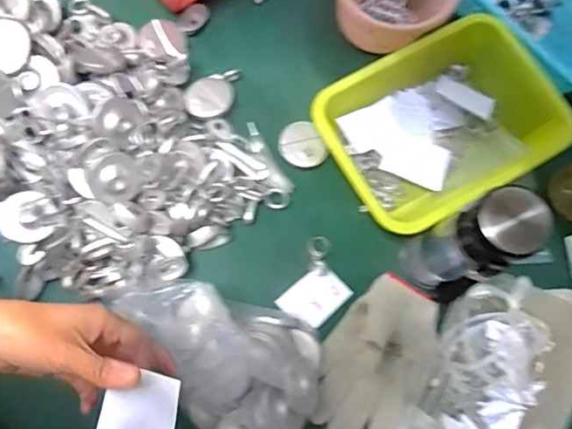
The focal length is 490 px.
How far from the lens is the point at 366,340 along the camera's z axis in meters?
0.578

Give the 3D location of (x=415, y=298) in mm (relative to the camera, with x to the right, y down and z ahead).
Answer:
(151, 102, 601)

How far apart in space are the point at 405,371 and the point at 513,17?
506 mm

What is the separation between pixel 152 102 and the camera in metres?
0.580

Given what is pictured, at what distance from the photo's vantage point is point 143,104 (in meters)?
0.567

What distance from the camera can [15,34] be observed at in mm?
525

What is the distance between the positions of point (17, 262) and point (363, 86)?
0.466 metres

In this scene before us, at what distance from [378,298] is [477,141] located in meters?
0.249

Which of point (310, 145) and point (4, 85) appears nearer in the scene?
point (4, 85)

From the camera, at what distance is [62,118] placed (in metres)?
0.512

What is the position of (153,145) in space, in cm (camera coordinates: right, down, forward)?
(-15.2, -7.8, 55.8)

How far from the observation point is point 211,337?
0.499 m

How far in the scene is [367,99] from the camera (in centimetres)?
64.1

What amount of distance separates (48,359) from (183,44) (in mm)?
483

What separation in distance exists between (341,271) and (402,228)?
0.293 feet

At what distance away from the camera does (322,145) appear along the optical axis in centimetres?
63.2

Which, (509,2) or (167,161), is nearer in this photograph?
(167,161)

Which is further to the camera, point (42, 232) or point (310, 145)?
point (310, 145)

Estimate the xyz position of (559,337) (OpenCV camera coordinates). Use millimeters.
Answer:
(320, 148, 616)

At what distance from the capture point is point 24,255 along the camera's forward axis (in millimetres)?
549

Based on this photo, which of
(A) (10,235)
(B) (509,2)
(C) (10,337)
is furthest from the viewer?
(B) (509,2)

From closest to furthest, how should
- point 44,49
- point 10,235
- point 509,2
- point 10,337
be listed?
point 10,337 → point 10,235 → point 44,49 → point 509,2

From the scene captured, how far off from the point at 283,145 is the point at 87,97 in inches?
9.34
